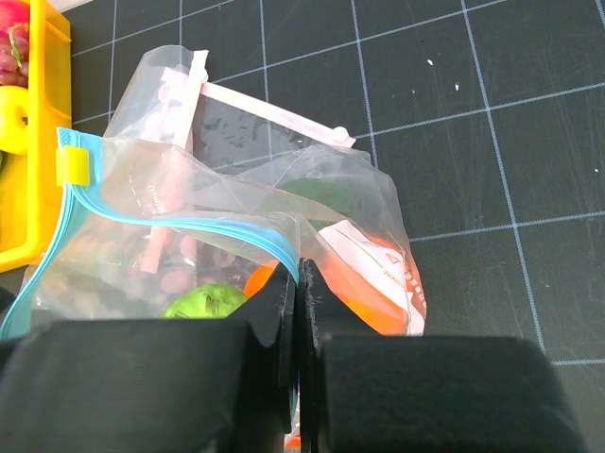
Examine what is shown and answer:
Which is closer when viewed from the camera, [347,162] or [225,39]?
[347,162]

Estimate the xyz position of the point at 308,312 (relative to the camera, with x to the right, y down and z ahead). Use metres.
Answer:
(0.001, 0.021, 0.089)

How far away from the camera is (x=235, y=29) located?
430 millimetres

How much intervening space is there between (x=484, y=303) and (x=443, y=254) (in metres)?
0.050

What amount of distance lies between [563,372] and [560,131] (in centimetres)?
19.2

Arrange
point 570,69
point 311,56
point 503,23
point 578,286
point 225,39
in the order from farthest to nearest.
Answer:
point 225,39 → point 311,56 → point 503,23 → point 570,69 → point 578,286

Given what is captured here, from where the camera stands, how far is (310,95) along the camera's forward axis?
0.383 metres

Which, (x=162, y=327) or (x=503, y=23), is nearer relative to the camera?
(x=162, y=327)

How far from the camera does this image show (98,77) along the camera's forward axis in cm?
47.9

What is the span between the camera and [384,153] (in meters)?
0.346

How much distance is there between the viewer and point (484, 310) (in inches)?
11.58

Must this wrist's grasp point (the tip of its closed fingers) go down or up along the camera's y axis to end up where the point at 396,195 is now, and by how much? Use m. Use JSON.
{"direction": "up", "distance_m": 0.045}

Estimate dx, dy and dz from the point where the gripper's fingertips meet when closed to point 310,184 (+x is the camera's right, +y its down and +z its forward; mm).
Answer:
(9, -58, 209)

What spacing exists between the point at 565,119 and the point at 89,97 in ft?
1.746

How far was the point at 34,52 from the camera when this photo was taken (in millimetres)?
428

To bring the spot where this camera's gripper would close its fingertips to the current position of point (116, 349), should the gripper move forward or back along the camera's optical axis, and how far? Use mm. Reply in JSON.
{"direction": "back", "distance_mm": 117}

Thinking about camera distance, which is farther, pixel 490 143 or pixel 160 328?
pixel 490 143

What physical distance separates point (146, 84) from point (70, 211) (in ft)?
1.196

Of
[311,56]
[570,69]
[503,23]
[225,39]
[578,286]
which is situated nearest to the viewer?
[578,286]

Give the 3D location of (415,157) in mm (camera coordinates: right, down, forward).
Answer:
(101, -63, 337)

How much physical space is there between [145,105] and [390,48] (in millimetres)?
287

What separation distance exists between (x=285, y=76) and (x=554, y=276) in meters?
0.314

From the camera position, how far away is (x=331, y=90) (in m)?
0.377

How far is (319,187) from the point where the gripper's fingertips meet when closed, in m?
0.215

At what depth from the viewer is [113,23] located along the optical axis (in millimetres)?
494

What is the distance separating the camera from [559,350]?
0.899 feet

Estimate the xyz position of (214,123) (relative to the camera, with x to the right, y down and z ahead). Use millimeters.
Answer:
(-100, -114, 410)
